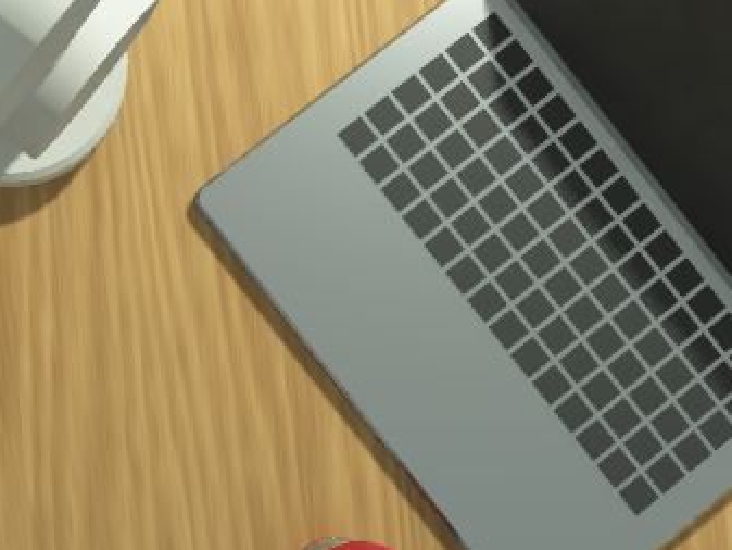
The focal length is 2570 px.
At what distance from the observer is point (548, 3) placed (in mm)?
1381

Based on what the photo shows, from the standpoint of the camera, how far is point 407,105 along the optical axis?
1.396 metres

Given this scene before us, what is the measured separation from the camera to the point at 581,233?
4.607 ft

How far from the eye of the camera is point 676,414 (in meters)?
1.404

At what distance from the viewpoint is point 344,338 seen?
138.3 cm

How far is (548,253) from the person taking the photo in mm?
1401

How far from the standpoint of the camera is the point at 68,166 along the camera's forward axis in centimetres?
135.2

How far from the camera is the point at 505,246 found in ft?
4.586

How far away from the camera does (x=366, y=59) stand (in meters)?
1.397
